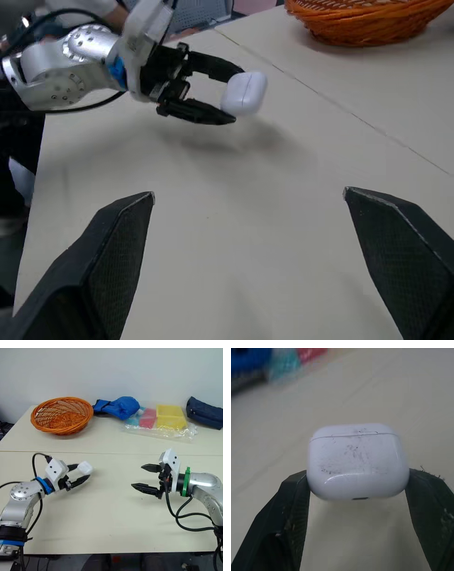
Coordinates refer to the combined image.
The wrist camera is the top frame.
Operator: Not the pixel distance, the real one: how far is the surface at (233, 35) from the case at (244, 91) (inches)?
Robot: Somewhere around 15.4 inches.
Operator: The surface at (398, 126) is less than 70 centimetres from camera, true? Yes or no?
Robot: Yes
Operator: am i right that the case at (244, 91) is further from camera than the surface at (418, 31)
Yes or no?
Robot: No
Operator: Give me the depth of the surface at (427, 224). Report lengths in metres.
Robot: It's 0.068 metres away.
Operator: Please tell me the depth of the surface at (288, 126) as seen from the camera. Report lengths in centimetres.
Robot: The surface at (288, 126) sits about 33.9 centimetres away.
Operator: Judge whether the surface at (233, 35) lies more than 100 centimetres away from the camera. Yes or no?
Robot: No
